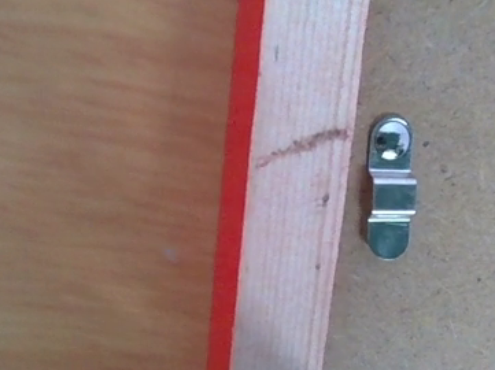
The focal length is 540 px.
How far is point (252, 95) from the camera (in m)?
0.077
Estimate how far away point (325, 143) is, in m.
0.078
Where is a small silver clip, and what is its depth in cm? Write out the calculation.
Pixel: (390, 144)
Edge pixels: (392, 115), (392, 258)
Apparent span = 258 − 115 = 143 px
True span ≈ 2.4 cm
Distance = focal length × true span / apparent span = 540 × 2.4 / 143 = 9.1 cm
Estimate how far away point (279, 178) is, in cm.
7.8
